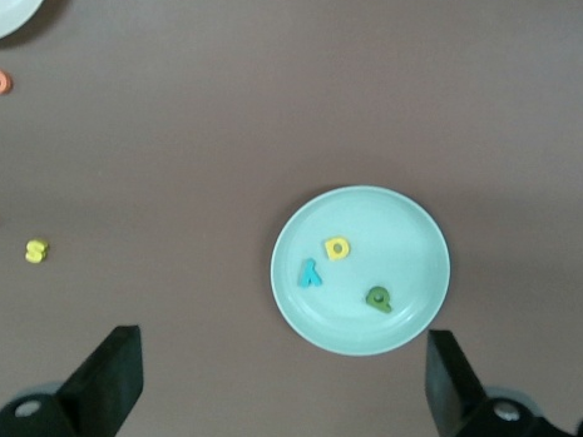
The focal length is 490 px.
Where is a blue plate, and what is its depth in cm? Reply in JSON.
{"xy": [365, 302], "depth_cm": 56.7}
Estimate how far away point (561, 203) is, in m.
0.55
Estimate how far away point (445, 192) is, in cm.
54.7
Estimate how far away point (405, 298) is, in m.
0.56
